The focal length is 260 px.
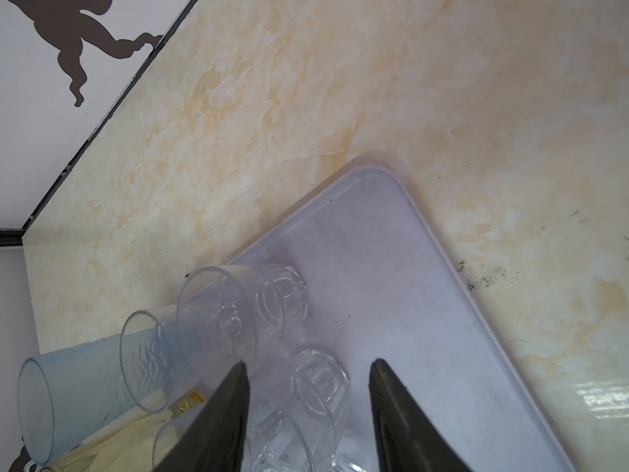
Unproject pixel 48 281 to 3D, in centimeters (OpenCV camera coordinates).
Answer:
(-56.4, 9.1, 55.2)

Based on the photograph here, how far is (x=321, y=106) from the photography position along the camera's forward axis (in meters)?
0.250

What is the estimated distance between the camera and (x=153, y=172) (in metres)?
0.374

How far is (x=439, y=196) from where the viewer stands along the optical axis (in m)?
0.206

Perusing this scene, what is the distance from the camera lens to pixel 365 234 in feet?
0.758

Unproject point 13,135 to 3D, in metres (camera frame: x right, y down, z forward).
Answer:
(-0.524, -0.164, 0.440)

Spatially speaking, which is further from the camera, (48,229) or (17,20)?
(48,229)

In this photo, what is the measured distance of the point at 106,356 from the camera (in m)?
0.256

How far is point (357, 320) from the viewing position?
238 millimetres

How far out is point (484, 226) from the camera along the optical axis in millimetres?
193

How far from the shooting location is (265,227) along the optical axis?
0.285 metres

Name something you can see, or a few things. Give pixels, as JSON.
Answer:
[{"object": "blue-grey glass", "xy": [76, 392]}, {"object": "short tumbler", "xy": [319, 388]}]

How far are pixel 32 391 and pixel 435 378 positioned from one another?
1.199ft

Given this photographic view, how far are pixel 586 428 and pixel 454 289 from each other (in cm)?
10.3

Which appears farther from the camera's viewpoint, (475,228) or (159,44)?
(159,44)

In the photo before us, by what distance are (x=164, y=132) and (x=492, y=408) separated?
1.474 ft

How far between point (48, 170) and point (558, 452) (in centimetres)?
83.1

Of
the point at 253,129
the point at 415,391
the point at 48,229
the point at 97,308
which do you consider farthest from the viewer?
the point at 48,229
